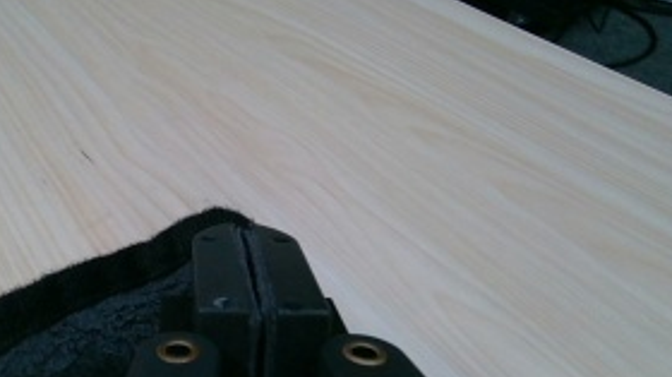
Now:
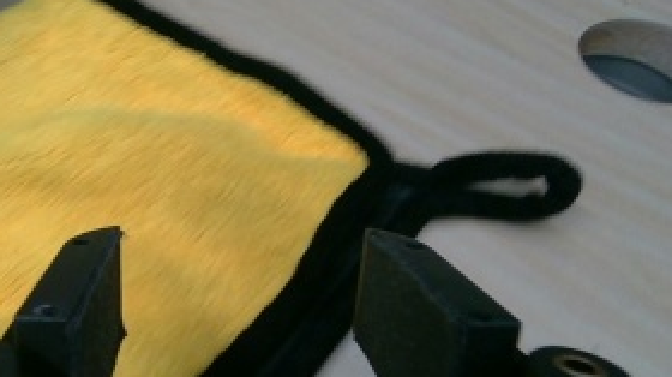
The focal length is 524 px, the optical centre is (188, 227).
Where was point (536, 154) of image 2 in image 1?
out of view
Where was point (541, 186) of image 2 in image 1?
out of view
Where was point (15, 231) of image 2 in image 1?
out of view
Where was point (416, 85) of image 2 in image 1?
out of view
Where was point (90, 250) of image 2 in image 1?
on the gripper
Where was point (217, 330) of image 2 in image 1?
out of view
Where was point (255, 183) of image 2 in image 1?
out of view
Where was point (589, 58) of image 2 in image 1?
out of view
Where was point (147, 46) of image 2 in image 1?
hidden
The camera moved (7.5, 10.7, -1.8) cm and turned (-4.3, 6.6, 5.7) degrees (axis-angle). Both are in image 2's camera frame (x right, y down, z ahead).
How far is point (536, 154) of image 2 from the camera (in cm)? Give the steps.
Match in image 1: out of view, so can't triangulate
Depth by eye ≈ 18.3 cm
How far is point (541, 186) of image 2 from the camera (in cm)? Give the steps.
Match in image 1: out of view, so can't triangulate
Depth by eye ≈ 17.6 cm
